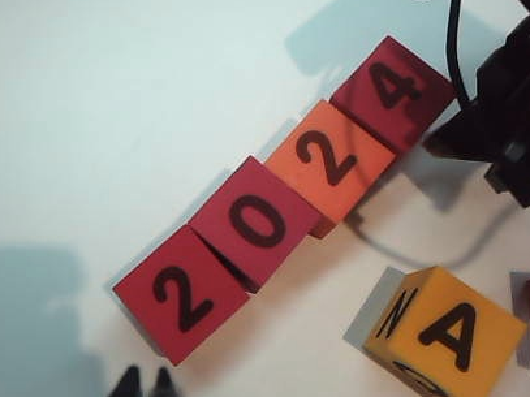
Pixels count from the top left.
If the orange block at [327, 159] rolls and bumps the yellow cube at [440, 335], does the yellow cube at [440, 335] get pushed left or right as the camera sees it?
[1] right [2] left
[1]
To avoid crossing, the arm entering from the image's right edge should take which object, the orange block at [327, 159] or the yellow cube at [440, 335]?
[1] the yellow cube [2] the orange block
[1]
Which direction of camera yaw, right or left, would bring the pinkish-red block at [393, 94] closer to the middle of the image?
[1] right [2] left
[1]
